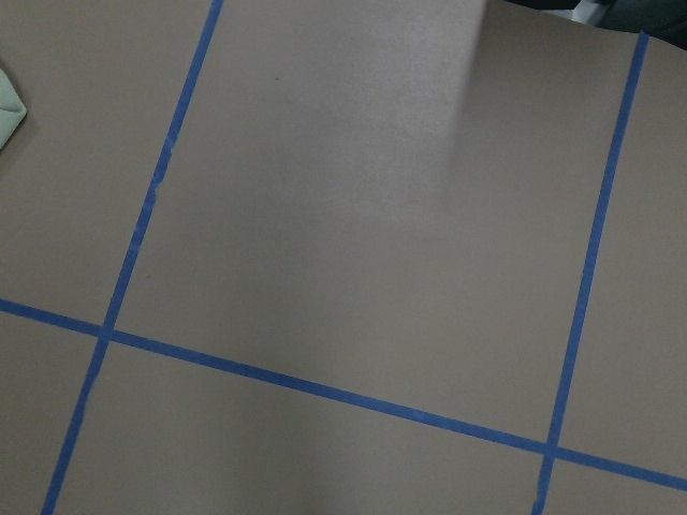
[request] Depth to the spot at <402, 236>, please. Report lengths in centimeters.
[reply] 45.0 cm
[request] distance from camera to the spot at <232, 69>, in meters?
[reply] 0.463 m
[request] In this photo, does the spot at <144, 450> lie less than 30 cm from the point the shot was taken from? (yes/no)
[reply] No
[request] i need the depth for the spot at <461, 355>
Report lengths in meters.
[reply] 0.439 m
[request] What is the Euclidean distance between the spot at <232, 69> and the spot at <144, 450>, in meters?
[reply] 0.348 m
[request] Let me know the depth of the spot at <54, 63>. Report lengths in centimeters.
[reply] 45.7 cm
